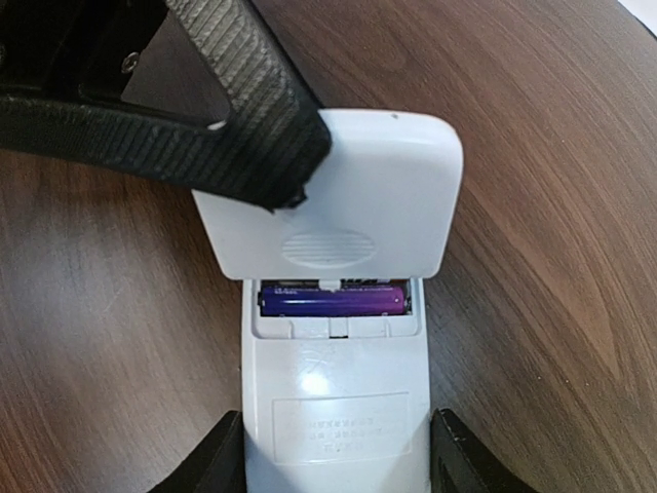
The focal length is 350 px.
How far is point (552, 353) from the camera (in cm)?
11.5
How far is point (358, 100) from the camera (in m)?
0.145
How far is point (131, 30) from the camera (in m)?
0.063
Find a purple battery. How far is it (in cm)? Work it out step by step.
Position in the image: (354, 300)
Edges: (261, 302), (404, 300)
Apparent size = √((404 - 261)² + (302 - 300)²) = 143 px
Real size ≈ 4.2 cm
Depth = focal length · real size / apparent size = 350 · 4.2 / 143 = 10.3 cm
